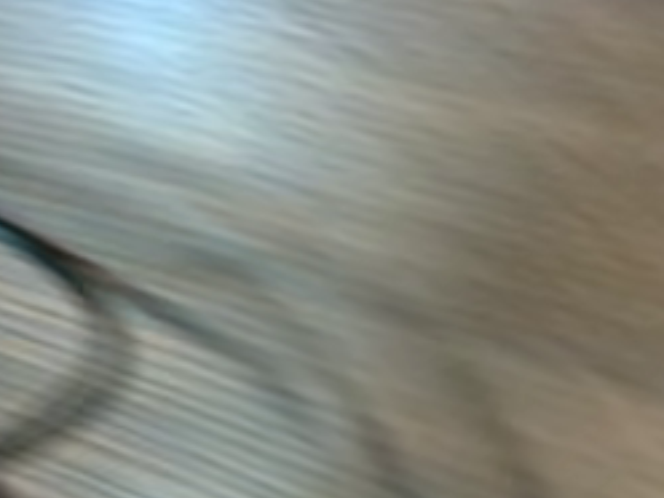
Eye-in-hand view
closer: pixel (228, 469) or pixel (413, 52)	Pixel (413, 52)
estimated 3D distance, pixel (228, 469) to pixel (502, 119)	71 mm
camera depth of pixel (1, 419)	159 mm
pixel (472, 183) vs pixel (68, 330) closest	Pixel (472, 183)
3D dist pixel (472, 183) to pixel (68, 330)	75 mm
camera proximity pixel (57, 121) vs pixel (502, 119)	Pixel (502, 119)
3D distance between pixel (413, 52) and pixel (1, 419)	101 mm
